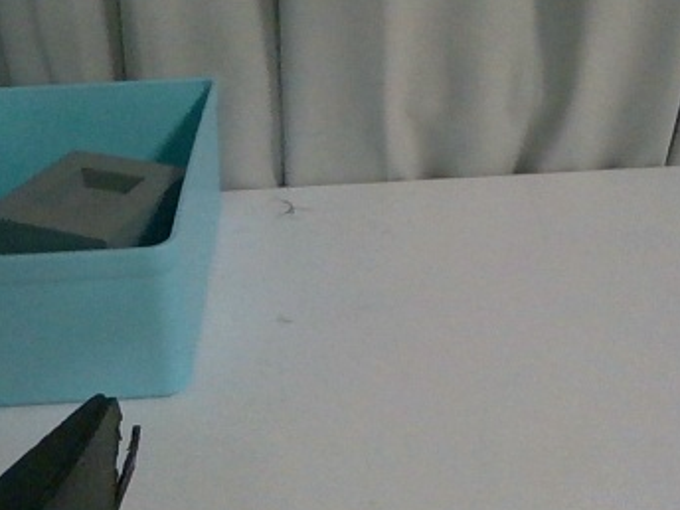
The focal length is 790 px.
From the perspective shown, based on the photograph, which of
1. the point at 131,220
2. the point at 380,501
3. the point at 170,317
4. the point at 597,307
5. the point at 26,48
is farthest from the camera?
the point at 26,48

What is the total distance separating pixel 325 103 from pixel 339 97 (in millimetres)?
12

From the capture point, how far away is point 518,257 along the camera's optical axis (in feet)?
1.82

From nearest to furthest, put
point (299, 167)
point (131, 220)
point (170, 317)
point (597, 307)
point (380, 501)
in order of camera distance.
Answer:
1. point (380, 501)
2. point (170, 317)
3. point (131, 220)
4. point (597, 307)
5. point (299, 167)

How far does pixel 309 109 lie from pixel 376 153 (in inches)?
2.66

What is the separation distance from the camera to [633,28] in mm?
577

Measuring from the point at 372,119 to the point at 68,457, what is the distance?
544 millimetres

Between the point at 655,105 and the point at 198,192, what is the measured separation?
14.63 inches

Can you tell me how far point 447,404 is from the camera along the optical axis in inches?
17.21

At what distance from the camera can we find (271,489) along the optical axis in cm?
39.1

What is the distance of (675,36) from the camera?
57.3 centimetres

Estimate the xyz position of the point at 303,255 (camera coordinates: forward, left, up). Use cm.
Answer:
(56.4, 2.6, 0.0)

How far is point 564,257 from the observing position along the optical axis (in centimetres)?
55.2

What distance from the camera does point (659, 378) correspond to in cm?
44.8

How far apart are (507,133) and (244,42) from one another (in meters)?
0.23

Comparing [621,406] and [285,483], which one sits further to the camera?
[621,406]

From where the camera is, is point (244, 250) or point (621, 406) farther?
point (244, 250)

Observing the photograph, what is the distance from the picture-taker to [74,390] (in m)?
0.44

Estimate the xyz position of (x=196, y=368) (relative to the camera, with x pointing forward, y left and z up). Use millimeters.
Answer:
(468, 84, -67)

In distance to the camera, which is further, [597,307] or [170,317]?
[597,307]

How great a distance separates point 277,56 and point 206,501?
1.116 ft

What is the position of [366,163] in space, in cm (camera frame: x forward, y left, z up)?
(64.1, -2.2, 7.5)

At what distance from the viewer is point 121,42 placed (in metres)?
0.58
